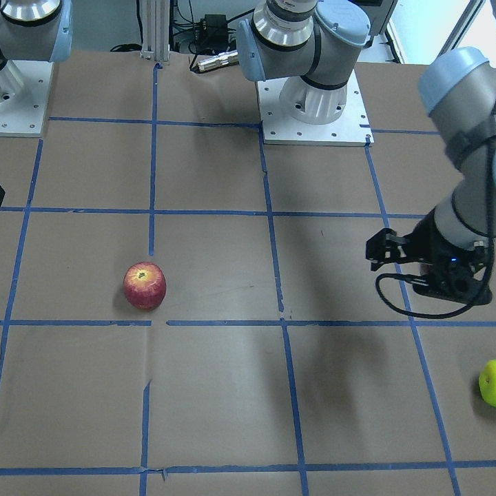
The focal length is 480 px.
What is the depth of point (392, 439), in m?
0.771
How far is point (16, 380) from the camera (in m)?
0.792
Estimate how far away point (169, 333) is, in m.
0.841
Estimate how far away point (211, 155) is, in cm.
104.7
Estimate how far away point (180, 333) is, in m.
0.846
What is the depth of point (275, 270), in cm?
91.1
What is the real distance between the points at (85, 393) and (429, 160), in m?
0.879
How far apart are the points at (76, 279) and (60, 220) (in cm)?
13.4
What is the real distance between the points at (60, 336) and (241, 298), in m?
0.330
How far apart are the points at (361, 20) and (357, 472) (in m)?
0.820
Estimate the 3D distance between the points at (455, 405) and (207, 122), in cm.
74.2
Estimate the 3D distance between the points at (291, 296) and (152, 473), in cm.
39.0
